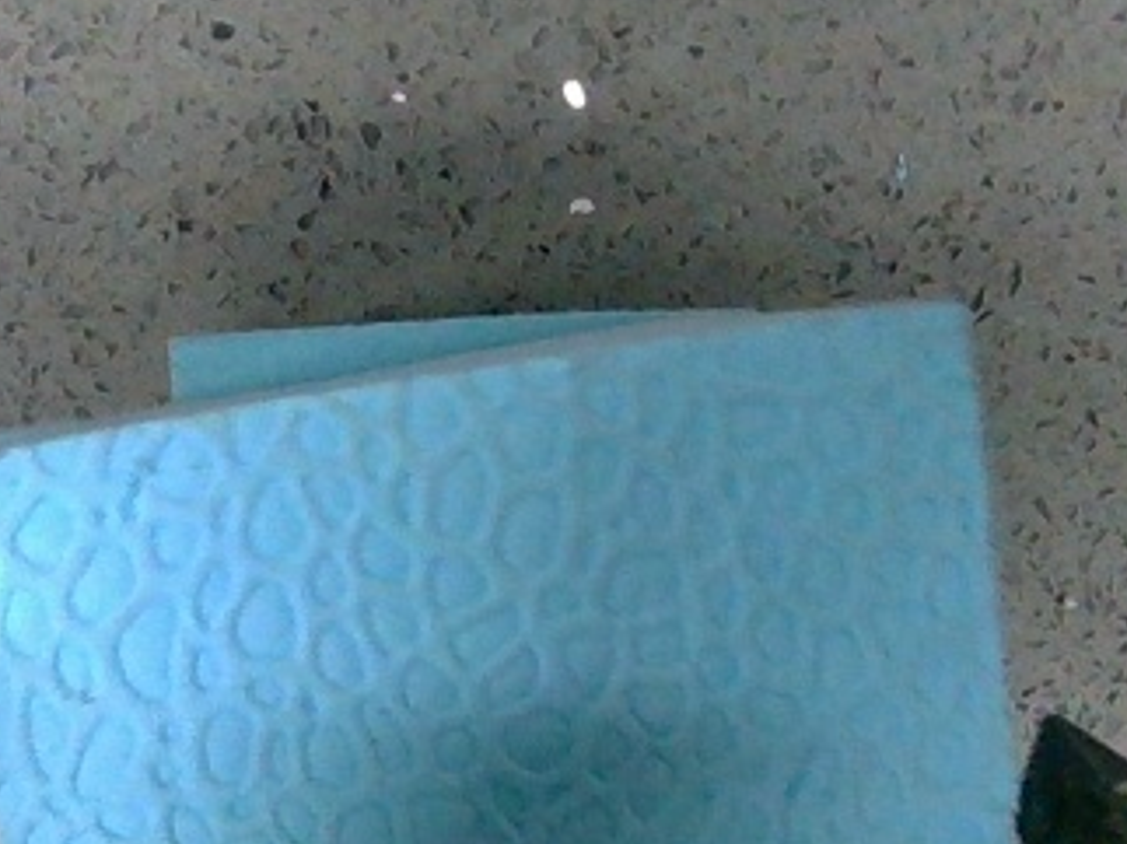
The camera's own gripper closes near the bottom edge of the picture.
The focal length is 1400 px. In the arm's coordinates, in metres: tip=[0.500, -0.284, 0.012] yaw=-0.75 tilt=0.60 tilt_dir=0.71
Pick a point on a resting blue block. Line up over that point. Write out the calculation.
Resting blue block: pixel (498, 751)
Spot straight below the gripper: (511, 805)
Error right in the picture ≈ -0.005 m
Error up in the picture ≈ 0.007 m
Picture right, in the arm's axes = (cos(yaw), sin(yaw)) = (cos(-0.75), sin(-0.75)) = (0.732, -0.682)
Picture up, in the arm's axes = (-sin(yaw), cos(yaw)) = (0.682, 0.732)
Move = error right × picture right + error up × picture up = -0.005 × (0.732, -0.682) + 0.007 × (0.682, 0.732) = (0.001, 0.009) m
Target = tip + move = (0.500, -0.284) + (0.001, 0.009) = (0.501, -0.275) m
Length of the move = √(0.001² + 0.009²) = 0.009 m
Already lined up (within 0.02 m)? 0.009 < 0.02, so yes
